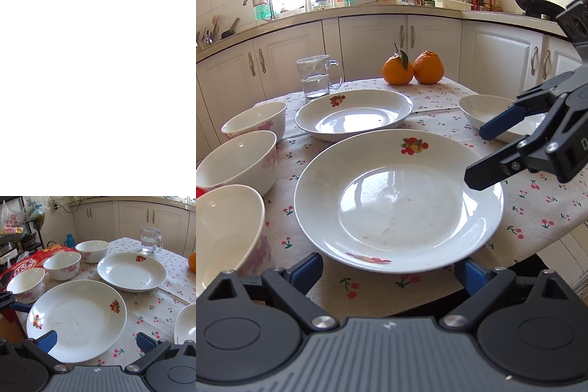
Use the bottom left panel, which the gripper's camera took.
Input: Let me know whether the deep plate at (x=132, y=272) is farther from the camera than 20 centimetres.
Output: Yes
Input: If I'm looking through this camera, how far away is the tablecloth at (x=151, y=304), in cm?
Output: 24.7
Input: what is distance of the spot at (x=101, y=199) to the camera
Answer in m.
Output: 1.118
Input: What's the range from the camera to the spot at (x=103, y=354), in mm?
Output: 176
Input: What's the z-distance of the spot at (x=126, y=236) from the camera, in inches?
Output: 49.9
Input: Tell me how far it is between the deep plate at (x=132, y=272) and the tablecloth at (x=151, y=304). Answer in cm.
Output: 12.5
